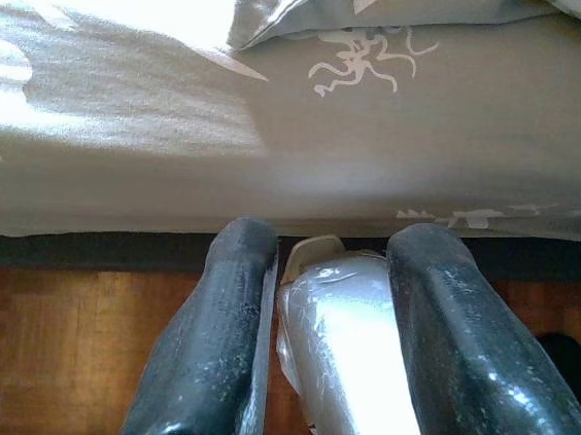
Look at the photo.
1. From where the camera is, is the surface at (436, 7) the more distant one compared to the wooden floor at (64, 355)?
no
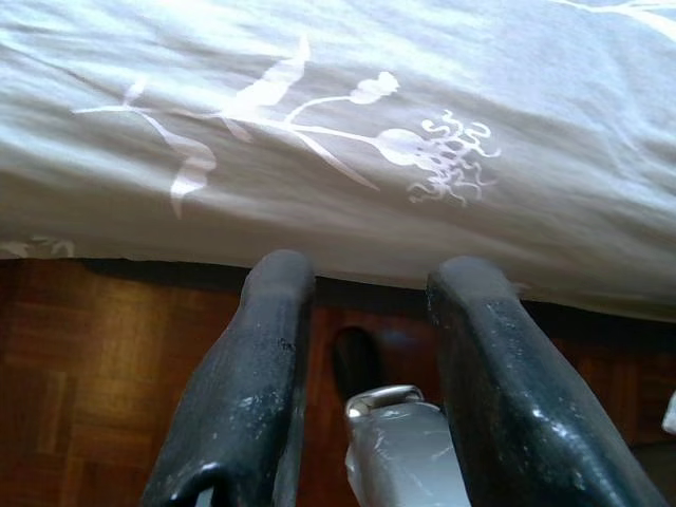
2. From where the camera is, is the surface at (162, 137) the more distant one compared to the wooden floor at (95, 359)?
no
